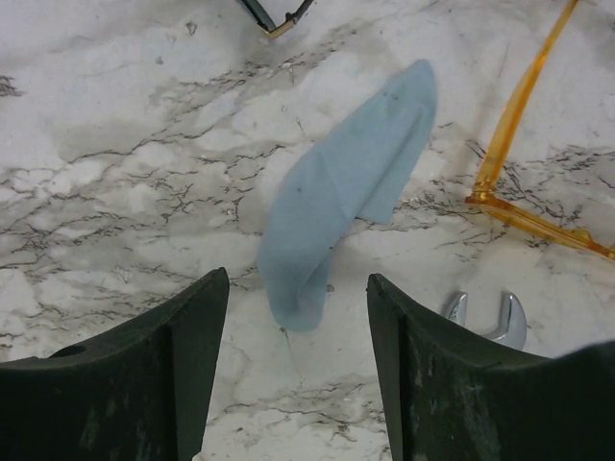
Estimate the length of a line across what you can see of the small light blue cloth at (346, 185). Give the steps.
Physical span ≈ 16.2 cm
Endpoints: (268, 299), (430, 65)
Apparent span = √((430 − 268)² + (299 − 65)²) = 285 px
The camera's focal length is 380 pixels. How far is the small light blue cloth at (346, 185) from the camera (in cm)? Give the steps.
Depth = focal length × physical span ÷ apparent span = 380 × 16.2 ÷ 285 = 21.6 cm
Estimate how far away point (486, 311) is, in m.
0.222
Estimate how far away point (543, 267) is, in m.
0.221
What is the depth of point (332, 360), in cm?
22.5
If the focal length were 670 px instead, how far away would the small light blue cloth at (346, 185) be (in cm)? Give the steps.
Depth = focal length × physical span ÷ apparent span = 670 × 16.2 ÷ 285 = 38.1 cm
